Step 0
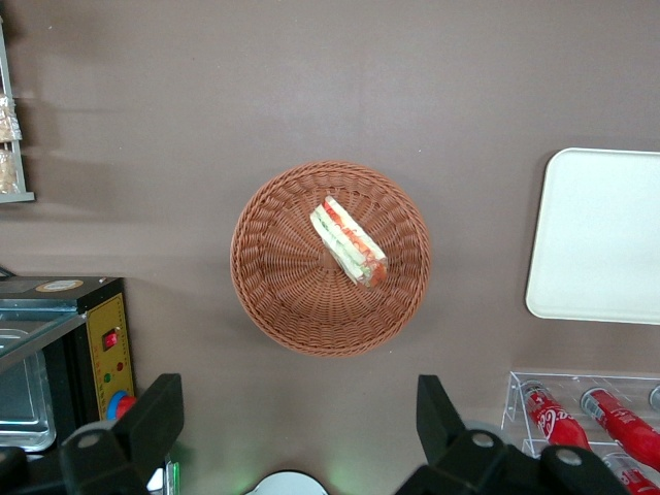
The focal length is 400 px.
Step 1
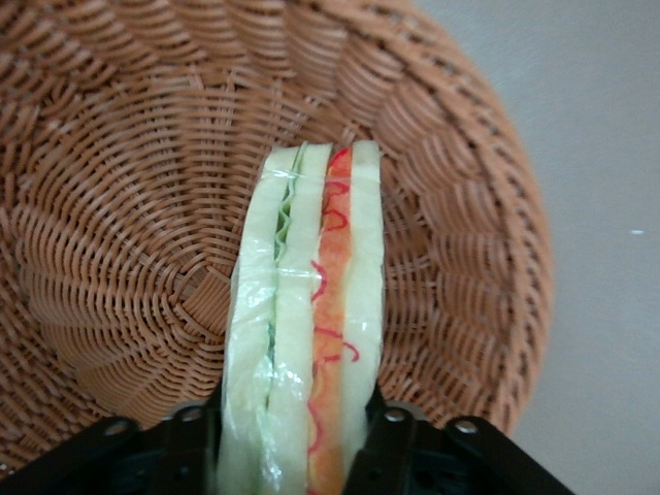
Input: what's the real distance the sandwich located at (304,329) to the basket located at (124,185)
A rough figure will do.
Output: ~0.13 metres
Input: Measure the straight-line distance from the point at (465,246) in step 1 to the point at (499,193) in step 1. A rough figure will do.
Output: ~0.03 metres
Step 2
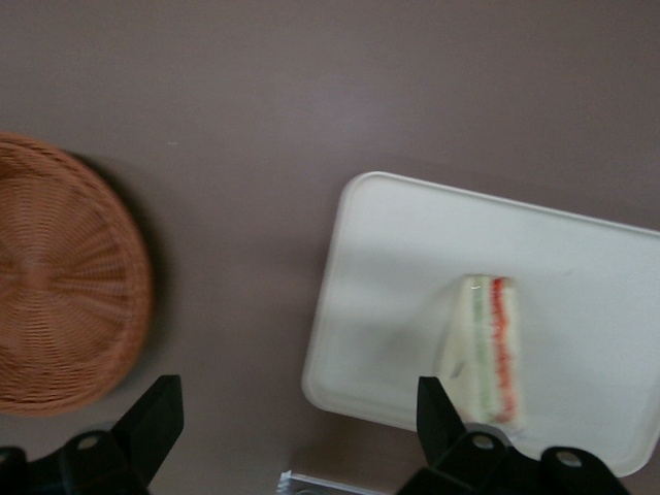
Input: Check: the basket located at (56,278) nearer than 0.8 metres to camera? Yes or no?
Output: Yes
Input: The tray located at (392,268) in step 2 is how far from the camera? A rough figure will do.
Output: ~0.42 metres
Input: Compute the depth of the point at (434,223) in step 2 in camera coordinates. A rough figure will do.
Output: ~0.41 metres
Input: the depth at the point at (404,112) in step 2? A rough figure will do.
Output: ~0.39 metres
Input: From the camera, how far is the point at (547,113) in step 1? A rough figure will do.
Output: ~0.18 metres
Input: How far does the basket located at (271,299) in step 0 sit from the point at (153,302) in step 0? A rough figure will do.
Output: ~0.20 metres
